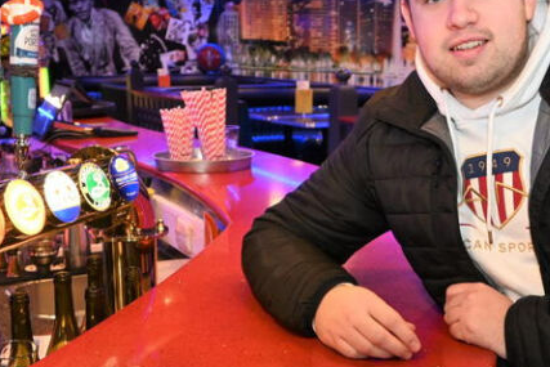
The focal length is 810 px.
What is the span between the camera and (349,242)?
1.33 meters

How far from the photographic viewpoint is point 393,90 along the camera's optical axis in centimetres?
131

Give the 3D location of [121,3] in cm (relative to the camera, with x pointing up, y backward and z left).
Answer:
(323, -1495, 274)

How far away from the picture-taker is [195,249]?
99.9 inches

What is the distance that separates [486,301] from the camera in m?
1.06

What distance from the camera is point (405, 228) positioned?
1227mm

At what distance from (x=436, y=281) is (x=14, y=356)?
2.46 ft

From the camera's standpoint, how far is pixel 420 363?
3.30 ft

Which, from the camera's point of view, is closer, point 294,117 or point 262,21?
point 294,117

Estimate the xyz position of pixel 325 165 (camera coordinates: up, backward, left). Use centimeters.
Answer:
(3, -135, -8)

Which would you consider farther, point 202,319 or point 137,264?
point 137,264

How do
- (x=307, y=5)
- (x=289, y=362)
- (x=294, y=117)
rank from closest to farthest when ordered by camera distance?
(x=289, y=362)
(x=294, y=117)
(x=307, y=5)

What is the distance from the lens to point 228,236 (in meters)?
1.78

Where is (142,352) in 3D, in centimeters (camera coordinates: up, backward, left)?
(-22, -105, 17)

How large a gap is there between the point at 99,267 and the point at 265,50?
12.9m

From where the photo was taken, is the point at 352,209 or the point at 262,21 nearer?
the point at 352,209

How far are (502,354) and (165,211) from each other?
73.1 inches

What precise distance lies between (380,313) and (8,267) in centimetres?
129

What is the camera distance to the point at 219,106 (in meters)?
2.90

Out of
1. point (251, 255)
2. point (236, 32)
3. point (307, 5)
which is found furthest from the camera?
point (236, 32)

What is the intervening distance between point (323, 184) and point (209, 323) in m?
0.31

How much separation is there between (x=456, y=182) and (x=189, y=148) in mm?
1840

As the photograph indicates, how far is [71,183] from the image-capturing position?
4.67ft
